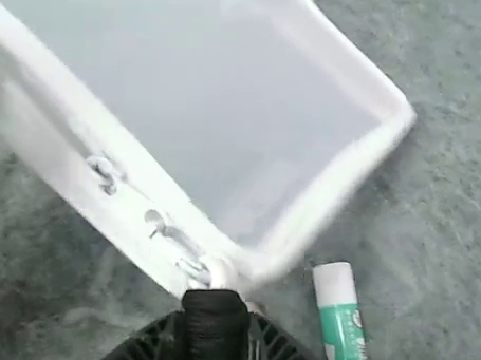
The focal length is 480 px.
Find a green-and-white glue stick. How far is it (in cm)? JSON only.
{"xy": [348, 340], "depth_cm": 23.2}
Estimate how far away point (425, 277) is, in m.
0.266
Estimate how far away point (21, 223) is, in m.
0.242
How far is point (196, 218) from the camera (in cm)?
14.6
